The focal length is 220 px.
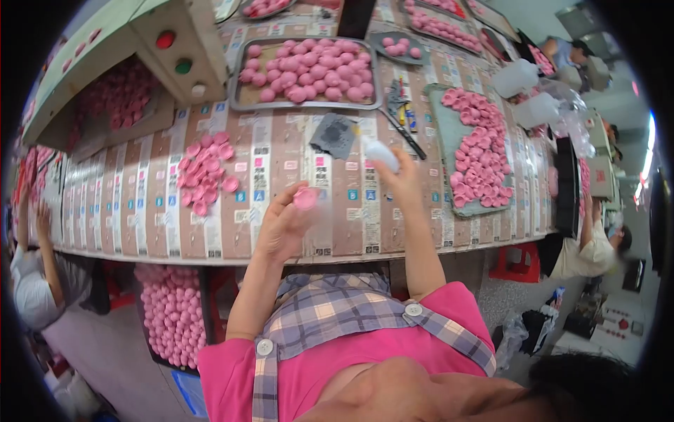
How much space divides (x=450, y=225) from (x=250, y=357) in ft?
1.548

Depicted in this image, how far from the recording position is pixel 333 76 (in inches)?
13.76

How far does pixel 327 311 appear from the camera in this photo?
0.929ft

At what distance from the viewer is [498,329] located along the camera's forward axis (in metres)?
1.397

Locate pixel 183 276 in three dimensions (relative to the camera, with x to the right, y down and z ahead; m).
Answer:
(-0.457, 0.165, 0.515)

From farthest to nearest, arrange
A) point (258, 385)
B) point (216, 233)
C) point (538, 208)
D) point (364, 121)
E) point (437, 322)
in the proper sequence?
point (538, 208), point (364, 121), point (216, 233), point (437, 322), point (258, 385)

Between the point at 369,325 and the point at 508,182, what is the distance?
57.9cm

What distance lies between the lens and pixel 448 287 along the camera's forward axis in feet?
1.092

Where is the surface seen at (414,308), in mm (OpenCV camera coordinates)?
(108, 121, 269)

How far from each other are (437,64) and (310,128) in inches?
17.07

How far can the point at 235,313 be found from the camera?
12.80 inches

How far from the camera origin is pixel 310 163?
1.295 feet

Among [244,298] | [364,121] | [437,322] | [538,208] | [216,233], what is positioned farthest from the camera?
[538,208]

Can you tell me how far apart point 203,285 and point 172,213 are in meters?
0.271

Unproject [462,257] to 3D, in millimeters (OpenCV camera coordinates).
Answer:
(900, 255, 1341)

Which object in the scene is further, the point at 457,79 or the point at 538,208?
the point at 538,208

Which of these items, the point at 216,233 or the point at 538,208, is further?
the point at 538,208

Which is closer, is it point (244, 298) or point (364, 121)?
point (244, 298)

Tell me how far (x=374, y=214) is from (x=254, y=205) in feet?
0.754

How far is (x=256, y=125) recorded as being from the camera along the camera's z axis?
0.372 meters

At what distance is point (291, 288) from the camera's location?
1.400 feet

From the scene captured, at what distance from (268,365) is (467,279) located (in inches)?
62.57

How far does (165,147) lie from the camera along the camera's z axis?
33.2 cm
